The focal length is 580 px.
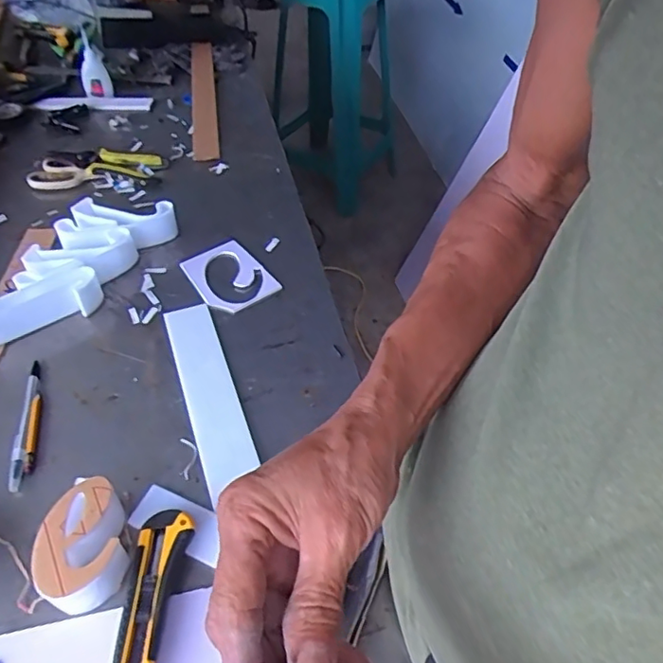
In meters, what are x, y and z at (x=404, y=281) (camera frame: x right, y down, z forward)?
(0.220, -0.149, 1.730)

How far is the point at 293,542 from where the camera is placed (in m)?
0.266

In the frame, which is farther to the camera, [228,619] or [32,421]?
[32,421]

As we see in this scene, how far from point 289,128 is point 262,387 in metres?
1.759

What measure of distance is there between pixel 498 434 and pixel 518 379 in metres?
0.029

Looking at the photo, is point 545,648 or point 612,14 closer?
point 612,14

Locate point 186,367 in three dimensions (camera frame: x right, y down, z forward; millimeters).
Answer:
(-153, 38, 606)

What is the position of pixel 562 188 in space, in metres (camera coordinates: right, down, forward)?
(0.151, -0.094, 0.378)

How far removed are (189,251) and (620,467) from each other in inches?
23.65

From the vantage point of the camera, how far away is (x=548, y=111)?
31.3 cm

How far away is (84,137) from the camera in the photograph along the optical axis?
89.1 centimetres

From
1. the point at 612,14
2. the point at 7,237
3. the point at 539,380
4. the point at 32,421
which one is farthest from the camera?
the point at 7,237

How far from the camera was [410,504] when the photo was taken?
1.053ft

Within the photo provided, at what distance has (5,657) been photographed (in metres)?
0.422

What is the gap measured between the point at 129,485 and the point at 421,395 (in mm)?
317

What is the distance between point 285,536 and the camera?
0.264 metres

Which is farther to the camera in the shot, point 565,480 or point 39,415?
point 39,415

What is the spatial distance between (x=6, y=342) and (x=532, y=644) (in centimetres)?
58.5

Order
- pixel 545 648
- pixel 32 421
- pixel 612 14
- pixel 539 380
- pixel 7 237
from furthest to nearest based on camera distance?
pixel 7 237 > pixel 32 421 > pixel 539 380 > pixel 545 648 > pixel 612 14

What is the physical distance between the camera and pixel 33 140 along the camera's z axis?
87.4cm

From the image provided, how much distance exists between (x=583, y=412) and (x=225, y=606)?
0.178 meters

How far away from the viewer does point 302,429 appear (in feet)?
1.853

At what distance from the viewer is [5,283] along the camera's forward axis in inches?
26.83
